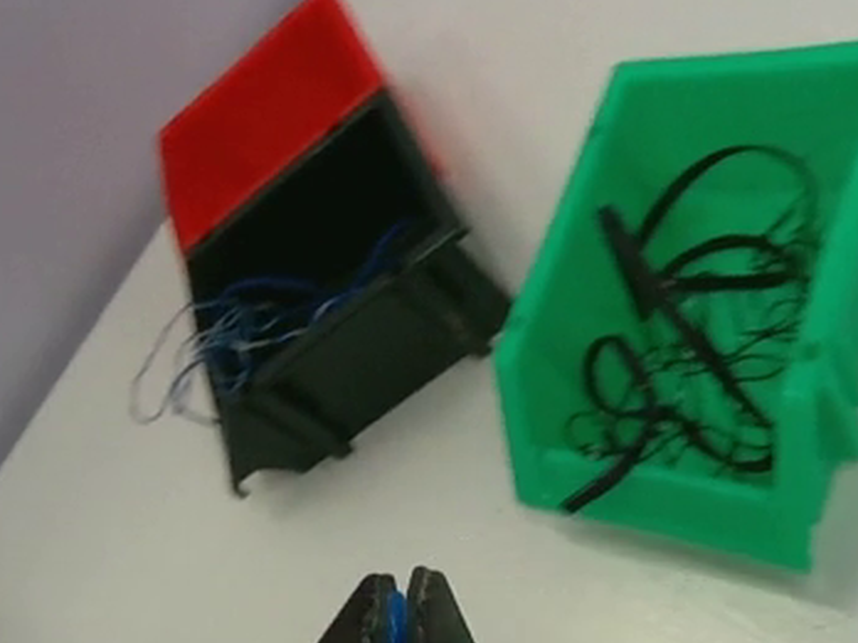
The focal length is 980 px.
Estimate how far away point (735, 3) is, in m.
0.482
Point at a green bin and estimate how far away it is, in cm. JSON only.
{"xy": [708, 516], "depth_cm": 34.0}
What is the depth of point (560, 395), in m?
0.387
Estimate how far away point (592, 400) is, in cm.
40.2
